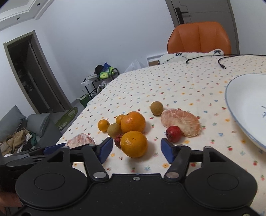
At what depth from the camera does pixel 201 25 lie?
64.5 centimetres

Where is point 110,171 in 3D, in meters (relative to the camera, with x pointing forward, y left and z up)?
(0.166, 0.039, -0.091)

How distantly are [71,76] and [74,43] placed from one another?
707 mm

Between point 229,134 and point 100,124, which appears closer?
point 229,134

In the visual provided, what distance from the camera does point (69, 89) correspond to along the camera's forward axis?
246.4 cm

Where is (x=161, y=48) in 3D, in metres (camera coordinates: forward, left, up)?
(1.512, -0.330, 0.826)

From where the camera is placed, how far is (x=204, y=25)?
0.625m

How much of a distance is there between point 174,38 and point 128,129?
841 mm

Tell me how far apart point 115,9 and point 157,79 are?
161.5 cm

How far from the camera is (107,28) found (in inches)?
58.60

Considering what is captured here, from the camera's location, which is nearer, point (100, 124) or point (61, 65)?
point (100, 124)

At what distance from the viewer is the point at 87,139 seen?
18.7 cm

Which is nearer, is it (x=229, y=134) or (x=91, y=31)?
(x=229, y=134)

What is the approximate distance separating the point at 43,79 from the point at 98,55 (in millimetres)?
1553

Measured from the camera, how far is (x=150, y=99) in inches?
11.56

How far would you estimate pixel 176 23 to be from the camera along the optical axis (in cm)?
121.8

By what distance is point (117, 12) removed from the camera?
130.1 cm

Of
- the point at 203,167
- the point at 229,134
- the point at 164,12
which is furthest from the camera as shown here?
the point at 164,12

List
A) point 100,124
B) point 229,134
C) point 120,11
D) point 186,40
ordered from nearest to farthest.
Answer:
point 229,134 → point 100,124 → point 186,40 → point 120,11

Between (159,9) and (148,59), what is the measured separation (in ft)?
2.441

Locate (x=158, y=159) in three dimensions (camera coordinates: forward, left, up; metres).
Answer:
(0.160, -0.029, -0.067)

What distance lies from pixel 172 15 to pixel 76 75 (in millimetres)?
1987

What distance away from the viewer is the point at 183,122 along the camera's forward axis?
179 mm
